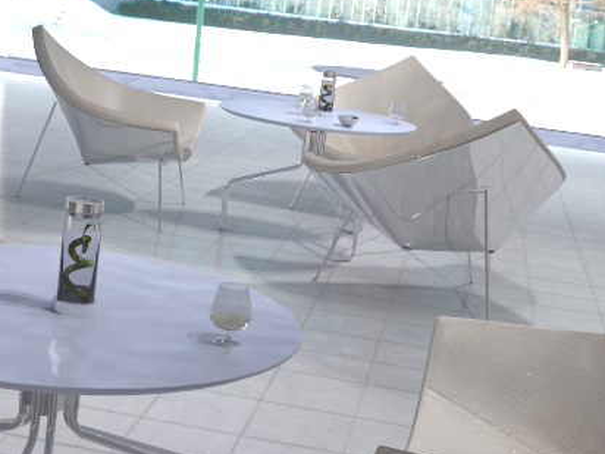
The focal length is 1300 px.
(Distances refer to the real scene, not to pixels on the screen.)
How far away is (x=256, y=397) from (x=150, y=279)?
3.77ft

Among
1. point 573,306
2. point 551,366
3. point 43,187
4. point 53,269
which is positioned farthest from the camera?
point 43,187

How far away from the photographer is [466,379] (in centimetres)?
257

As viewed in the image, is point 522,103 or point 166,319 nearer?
point 166,319

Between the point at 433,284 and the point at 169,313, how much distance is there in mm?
2938

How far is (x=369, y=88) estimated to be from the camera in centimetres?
657

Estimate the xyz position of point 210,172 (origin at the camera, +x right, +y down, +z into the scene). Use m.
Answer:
(-0.49, -0.29, 6.93)

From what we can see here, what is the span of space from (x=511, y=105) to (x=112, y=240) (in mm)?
7309

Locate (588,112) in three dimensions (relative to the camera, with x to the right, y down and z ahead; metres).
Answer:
(2.53, -1.02, 11.70)

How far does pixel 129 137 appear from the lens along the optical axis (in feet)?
17.1

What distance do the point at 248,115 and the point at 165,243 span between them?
1.98ft

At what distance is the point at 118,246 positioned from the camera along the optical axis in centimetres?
497

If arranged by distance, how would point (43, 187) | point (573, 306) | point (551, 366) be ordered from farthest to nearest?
point (43, 187) > point (573, 306) > point (551, 366)

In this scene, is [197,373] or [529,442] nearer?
[197,373]

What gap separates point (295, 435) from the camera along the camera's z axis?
3.23 m

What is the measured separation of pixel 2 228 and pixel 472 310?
182 cm

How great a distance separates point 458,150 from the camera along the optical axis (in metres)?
4.27

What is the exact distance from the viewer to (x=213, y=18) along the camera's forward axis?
12019 millimetres

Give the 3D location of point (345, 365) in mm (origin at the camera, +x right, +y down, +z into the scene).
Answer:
(125, 403, 3854)

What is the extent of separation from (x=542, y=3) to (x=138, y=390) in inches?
406

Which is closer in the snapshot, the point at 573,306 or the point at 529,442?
the point at 529,442

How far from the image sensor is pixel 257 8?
11948 millimetres

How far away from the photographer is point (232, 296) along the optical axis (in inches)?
79.7
